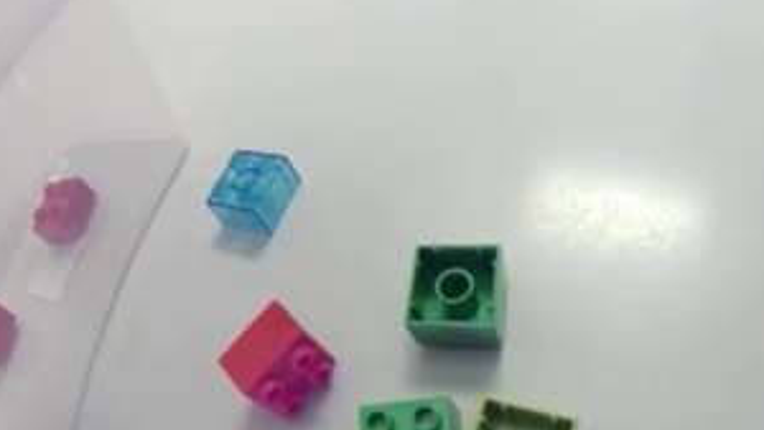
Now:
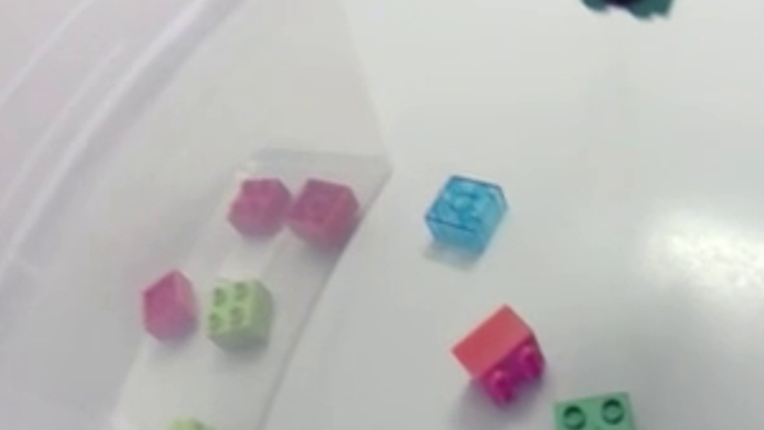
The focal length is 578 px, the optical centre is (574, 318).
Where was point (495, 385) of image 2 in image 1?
[268, 399]
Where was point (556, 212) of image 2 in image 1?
[352, 179]
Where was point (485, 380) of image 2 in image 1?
[256, 393]
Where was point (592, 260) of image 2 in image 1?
[390, 233]
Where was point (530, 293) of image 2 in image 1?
[321, 281]
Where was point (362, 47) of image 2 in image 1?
[177, 20]
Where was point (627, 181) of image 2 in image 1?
[435, 134]
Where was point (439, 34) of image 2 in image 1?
out of view
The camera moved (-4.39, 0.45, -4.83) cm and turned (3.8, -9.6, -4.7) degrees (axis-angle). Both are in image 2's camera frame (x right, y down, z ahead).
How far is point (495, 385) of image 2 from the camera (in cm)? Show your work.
In image 1: (268, 399)
Lens distortion: too large to triangulate
Depth by eye ≈ 23.9 cm
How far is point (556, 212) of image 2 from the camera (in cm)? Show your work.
In image 1: (352, 179)
Lens distortion: too large to triangulate
Depth by eye ≈ 30.8 cm
